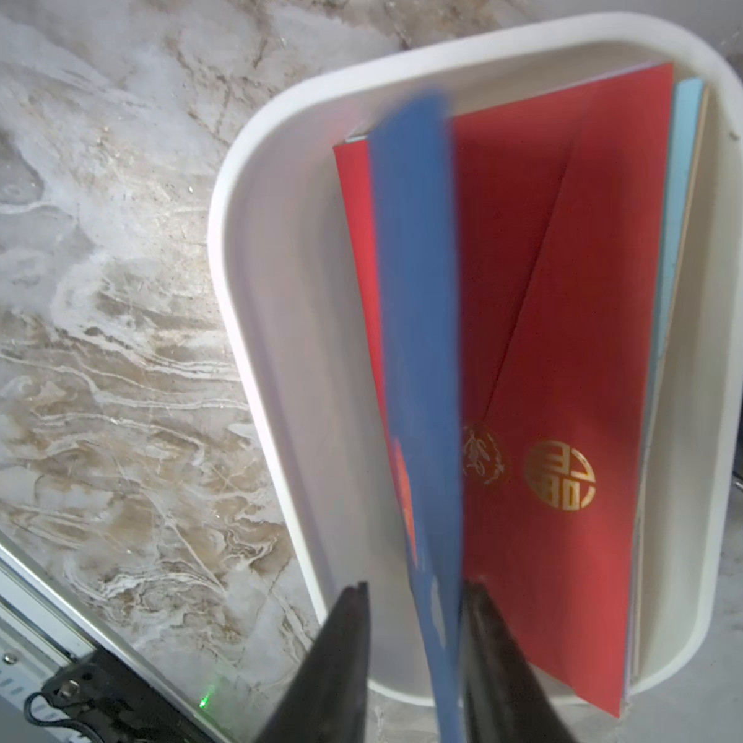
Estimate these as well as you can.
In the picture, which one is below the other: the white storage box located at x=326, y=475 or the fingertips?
the fingertips
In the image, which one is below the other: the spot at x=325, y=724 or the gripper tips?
the spot at x=325, y=724
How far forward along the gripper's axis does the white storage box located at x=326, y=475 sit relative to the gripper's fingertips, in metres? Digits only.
0.09
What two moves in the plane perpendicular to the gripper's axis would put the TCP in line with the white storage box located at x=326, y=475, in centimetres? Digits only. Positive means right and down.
[-4, 4]
